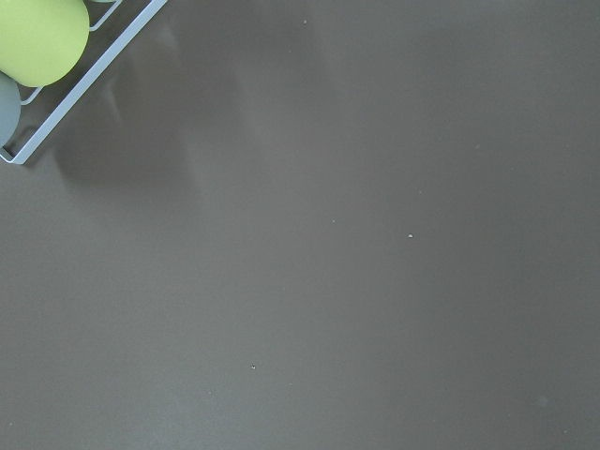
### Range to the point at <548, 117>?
Approximately 14.7 in.

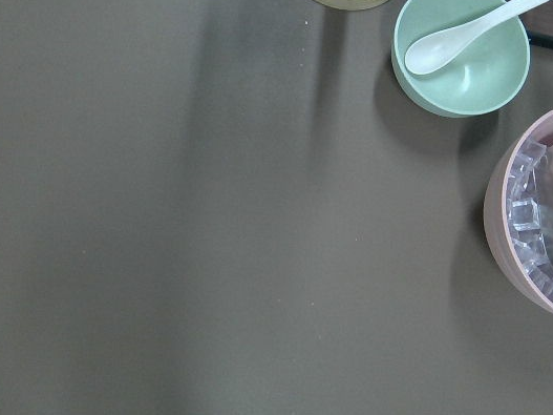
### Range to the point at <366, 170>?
Approximately 18.9 in.

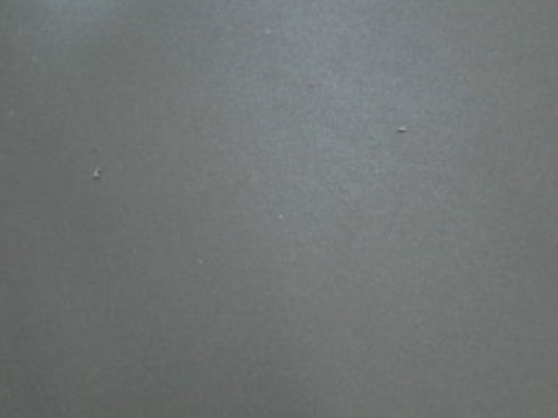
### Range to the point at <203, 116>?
Approximately 9.4 in.

